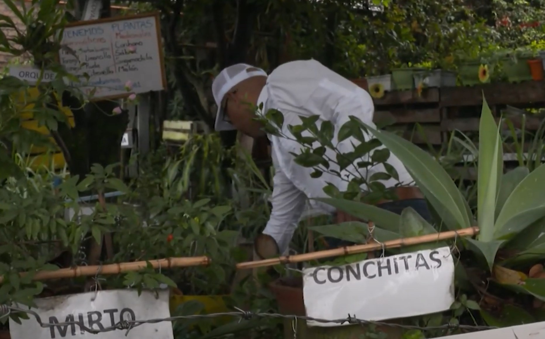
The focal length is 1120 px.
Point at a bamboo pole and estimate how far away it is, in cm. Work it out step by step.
Location: (359, 248)
Edge pixels: (236, 267), (478, 230)
Apparent size = sqrt((478 - 236)^2 + (267 - 230)^2) = 245 px
Actual size ≈ 56.7 cm
Depth = focal length * actual size / apparent size = 1120 * 56.7 / 245 = 259.2 cm
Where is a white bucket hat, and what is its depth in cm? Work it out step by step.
Location: (227, 85)
Edge pixels: (214, 129), (242, 64)
Apparent size = sqrt((242 - 214)^2 + (129 - 64)^2) = 71 px
Actual size ≈ 22.6 cm
Depth = focal length * actual size / apparent size = 1120 * 22.6 / 71 = 356.5 cm
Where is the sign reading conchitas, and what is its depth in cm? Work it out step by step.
Location: (381, 287)
Edge pixels: (304, 298), (453, 277)
Apparent size = sqrt((453 - 304)^2 + (298 - 277)^2) = 150 px
Actual size ≈ 34.6 cm
Depth = focal length * actual size / apparent size = 1120 * 34.6 / 150 = 258.3 cm
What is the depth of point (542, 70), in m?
5.141
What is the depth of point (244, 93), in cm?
354.4
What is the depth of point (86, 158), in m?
3.273
